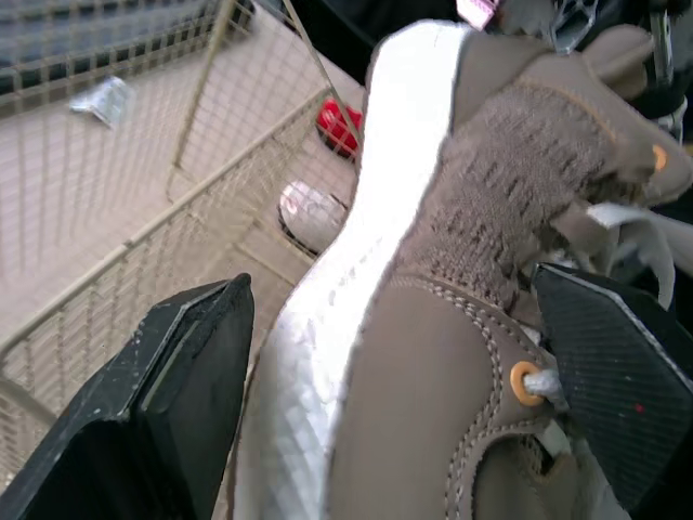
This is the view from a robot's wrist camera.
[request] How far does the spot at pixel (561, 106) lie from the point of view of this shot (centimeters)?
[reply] 12.4cm
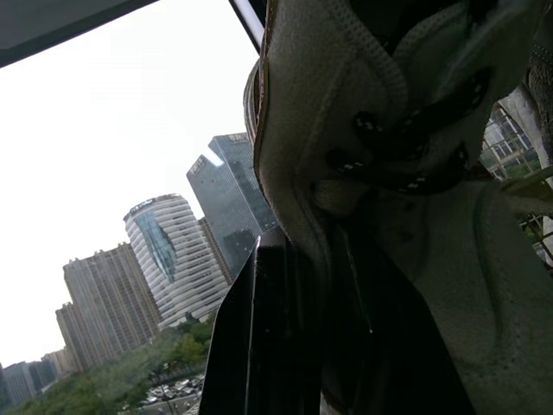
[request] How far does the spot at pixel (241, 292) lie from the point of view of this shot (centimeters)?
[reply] 6.7cm
